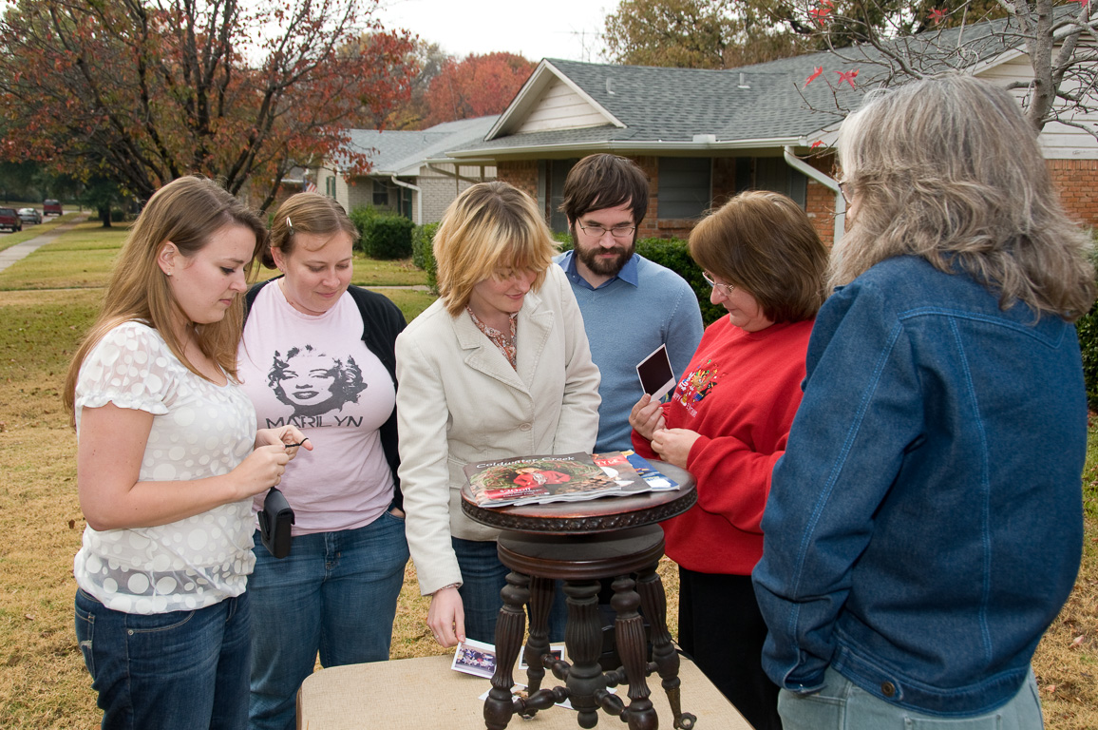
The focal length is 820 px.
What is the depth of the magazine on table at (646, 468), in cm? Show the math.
Endpoints: (620, 451), (673, 490)
Physical size ≈ 14.8 cm
Apparent size = √((673 - 620)² + (490 - 451)²) = 66 px
Depth = focal length × physical size / apparent size = 820 × 14.8 / 66 = 183.9 cm
